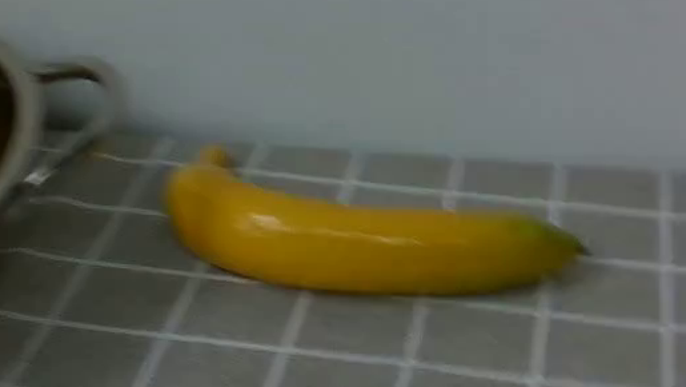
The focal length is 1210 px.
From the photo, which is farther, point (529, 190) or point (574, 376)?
point (529, 190)

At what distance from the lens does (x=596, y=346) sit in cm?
47.2

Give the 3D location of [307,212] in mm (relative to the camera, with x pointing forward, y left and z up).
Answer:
(495, 15, -8)

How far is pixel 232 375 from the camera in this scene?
0.461m

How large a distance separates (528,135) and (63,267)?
0.229m

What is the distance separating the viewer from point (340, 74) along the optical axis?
0.586 m

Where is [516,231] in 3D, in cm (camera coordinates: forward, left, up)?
(49.1, -7.0, -1.5)

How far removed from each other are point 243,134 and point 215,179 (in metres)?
0.103

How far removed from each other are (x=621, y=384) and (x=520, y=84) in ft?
0.561

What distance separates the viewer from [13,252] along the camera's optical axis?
0.529 m

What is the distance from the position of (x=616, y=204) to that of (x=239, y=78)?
0.192m

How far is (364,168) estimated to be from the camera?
587 millimetres

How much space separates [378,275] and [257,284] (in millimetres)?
55

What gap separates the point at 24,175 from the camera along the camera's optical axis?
1.480 ft

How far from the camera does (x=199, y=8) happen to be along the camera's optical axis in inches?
22.82

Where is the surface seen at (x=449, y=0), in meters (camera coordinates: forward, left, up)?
(0.552, -0.049, 0.088)

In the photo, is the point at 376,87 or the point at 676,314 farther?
the point at 376,87

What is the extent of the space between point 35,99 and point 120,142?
0.118 m

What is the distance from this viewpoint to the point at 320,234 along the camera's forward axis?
489mm

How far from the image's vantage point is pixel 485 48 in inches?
22.20
